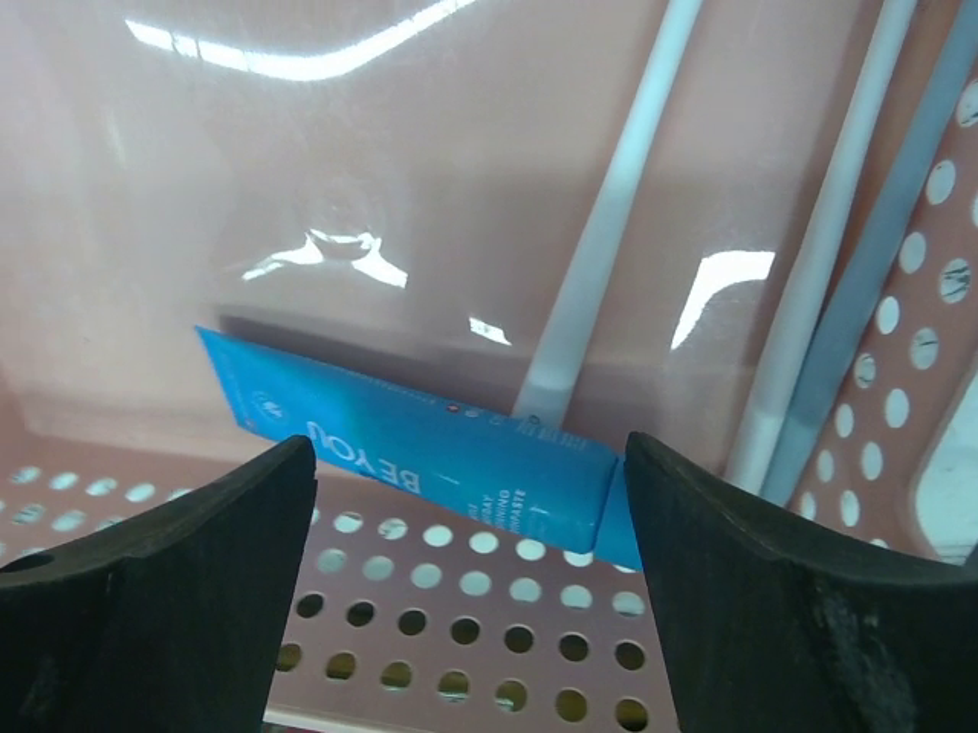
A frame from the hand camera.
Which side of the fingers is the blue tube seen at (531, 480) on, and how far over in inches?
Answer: 0.6 to the right
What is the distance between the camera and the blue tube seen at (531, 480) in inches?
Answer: 6.0
